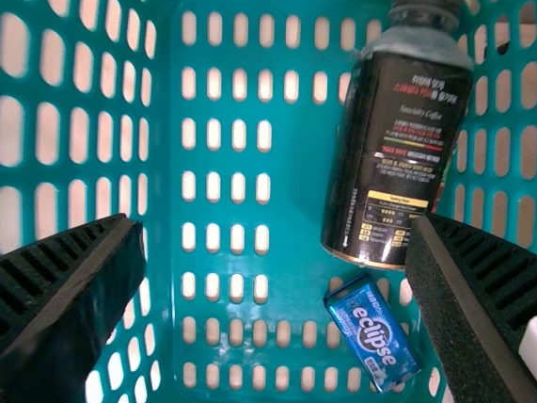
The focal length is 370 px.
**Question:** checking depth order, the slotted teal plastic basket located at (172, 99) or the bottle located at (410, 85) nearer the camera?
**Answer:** Going with the bottle.

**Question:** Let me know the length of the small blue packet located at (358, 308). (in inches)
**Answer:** Approximately 3.1 in.

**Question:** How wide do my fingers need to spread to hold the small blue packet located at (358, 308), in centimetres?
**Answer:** Best guess: 3.6 cm.

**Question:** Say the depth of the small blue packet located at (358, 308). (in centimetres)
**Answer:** I'd say 25.5 cm.

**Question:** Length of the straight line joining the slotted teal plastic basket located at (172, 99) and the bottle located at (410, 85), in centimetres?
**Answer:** Close to 16.2 cm.

